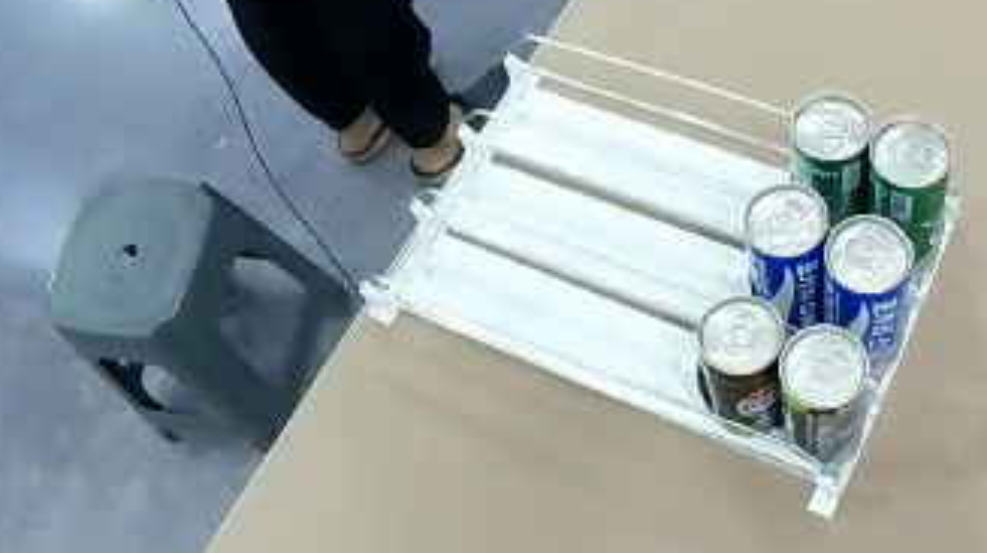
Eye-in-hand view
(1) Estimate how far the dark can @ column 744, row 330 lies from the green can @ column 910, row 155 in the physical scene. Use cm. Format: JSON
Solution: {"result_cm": 15.0}
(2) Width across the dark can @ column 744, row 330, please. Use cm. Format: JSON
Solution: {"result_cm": 4.4}
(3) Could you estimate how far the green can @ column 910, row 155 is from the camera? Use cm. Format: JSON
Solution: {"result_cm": 63.8}
